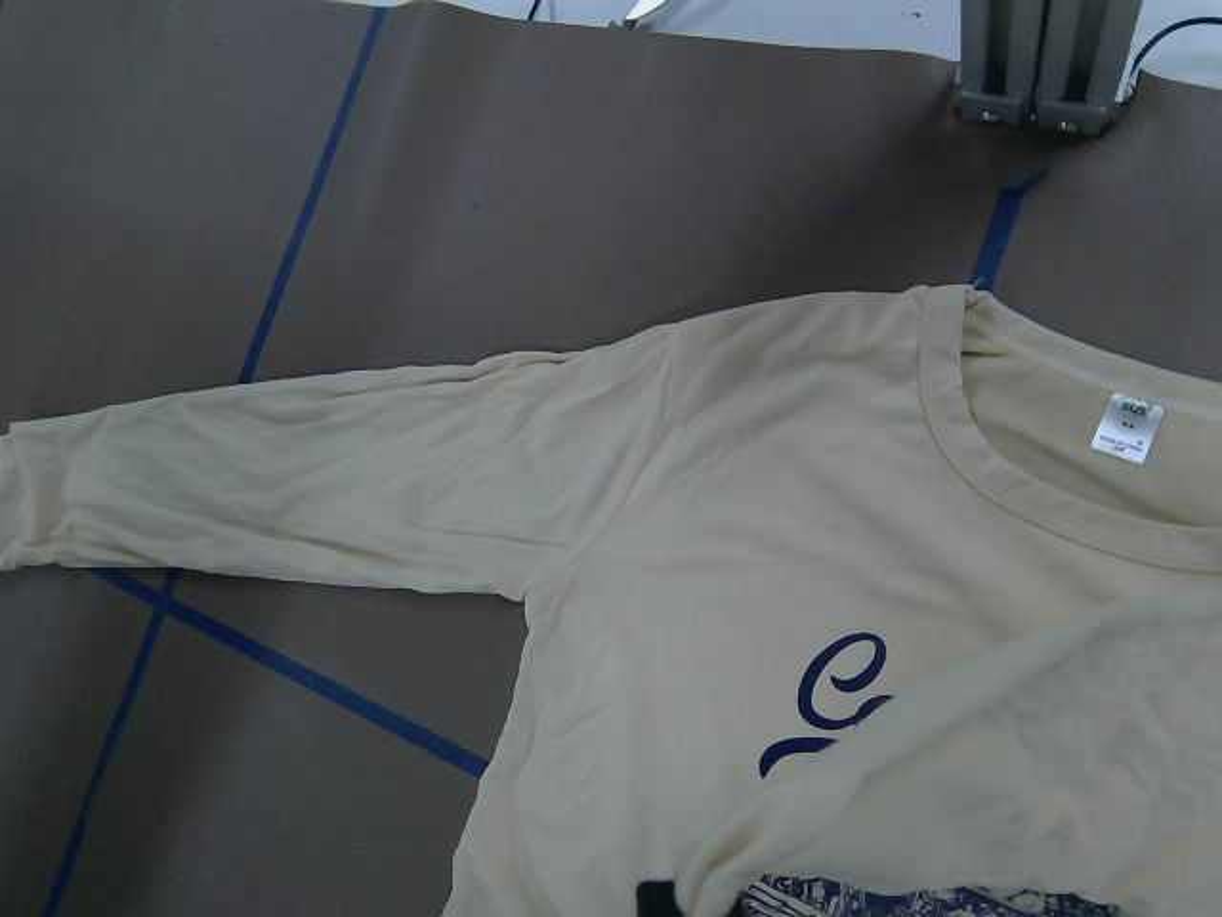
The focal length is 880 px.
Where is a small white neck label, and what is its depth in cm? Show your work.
Location: (1131, 421)
Edge pixels: (1117, 457), (1137, 400)
Size in pixels = sqrt((1137 - 1117)^2 + (457 - 400)^2) = 60 px
Actual size ≈ 2.6 cm
Distance from the camera = focal length * actual size / size in pixels = 880 * 2.6 / 60 = 38.1 cm
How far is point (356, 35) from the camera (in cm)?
56.5
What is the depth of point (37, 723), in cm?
56.3
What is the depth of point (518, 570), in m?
0.458
